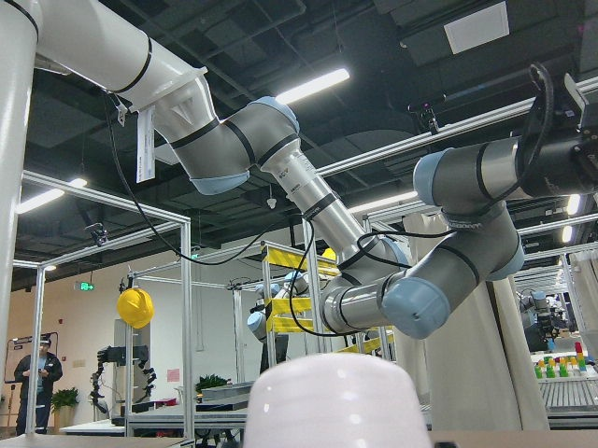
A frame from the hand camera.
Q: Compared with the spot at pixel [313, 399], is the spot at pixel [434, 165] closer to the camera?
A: No
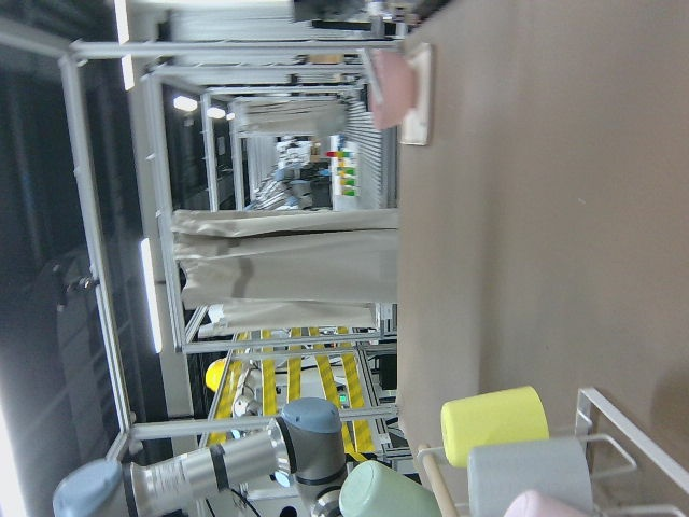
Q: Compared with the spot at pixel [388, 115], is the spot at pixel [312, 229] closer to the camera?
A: No
